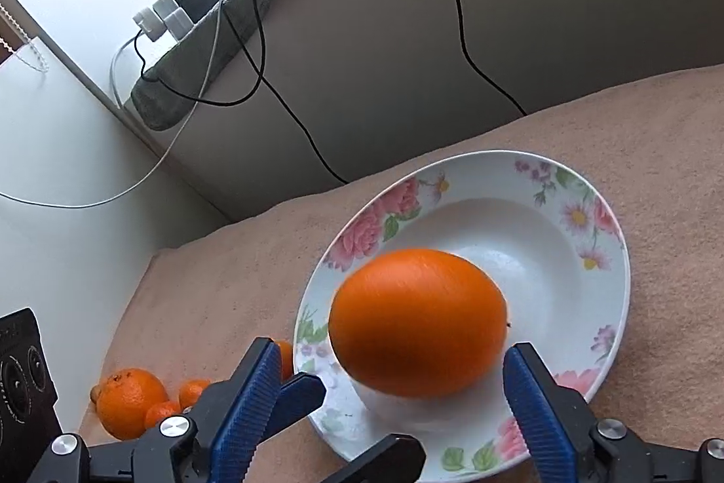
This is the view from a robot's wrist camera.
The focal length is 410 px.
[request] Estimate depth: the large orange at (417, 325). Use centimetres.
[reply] 15.7 cm
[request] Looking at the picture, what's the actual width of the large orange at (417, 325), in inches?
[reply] 3.0 in
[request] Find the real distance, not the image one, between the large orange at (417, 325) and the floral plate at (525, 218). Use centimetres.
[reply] 9.2 cm
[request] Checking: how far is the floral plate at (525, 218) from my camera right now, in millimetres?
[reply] 208 mm
